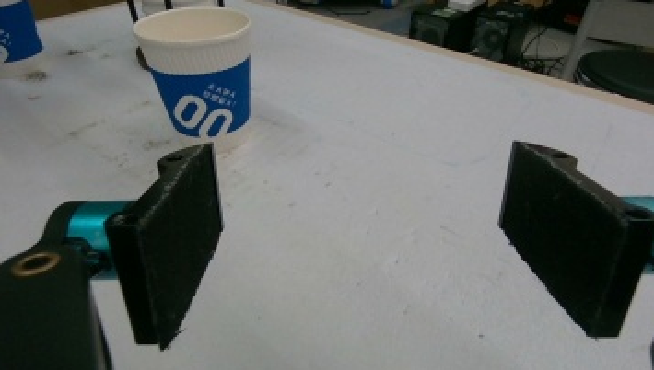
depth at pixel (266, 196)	10.8 inches
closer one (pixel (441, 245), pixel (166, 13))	pixel (441, 245)
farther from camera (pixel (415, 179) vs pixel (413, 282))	pixel (415, 179)
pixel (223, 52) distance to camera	10.4 inches
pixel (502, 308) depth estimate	8.2 inches
